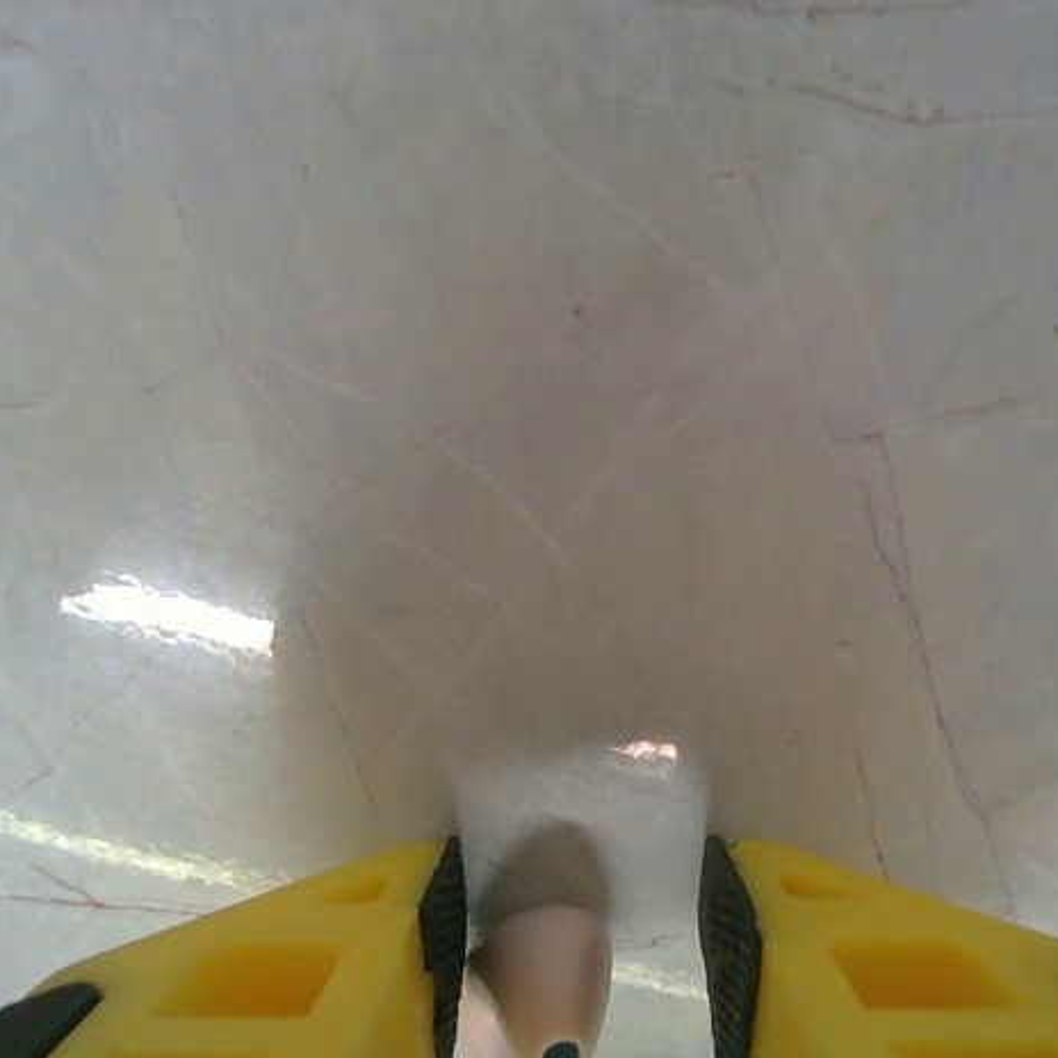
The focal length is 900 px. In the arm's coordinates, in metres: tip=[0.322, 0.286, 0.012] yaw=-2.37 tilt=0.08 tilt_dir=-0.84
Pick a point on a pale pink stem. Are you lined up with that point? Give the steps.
Pale pink stem: pixel (543, 983)
Going straight down, the gripper lands at: (582, 888)
Error right in the picture ≈ -0.003 m
Error up in the picture ≈ -0.004 m
Picture right, in the arm's axes = (cos(yaw), sin(yaw)) = (cos(-2.37), sin(-2.37)) = (-0.717, -0.697)
Picture up, in the arm's axes = (-sin(yaw), cos(yaw)) = (0.697, -0.717)
Move = error right × picture right + error up × picture up = -0.003 × (-0.717, -0.697) + (-0.004) × (0.697, -0.717) = (-0.001, 0.005) m
New position = tip + move = (0.322, 0.286) + (-0.001, 0.005) = (0.321, 0.291) m
Length of the move = √((-0.001)² + 0.005²) = 0.005 m
Lined up (within 0.02 m)? 0.005 < 0.02, so yes
